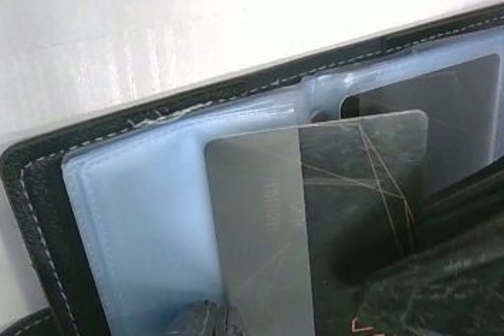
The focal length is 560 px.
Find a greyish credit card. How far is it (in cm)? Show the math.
Location: (315, 202)
Edge pixels: (222, 268), (414, 240)
Apparent span = √((414 - 222)² + (268 - 240)²) = 194 px
True span ≈ 5.3 cm
Depth = focal length · true span / apparent span = 560 · 5.3 / 194 = 15.3 cm
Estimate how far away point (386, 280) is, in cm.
13.2
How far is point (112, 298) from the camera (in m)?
0.132
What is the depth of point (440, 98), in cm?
15.2
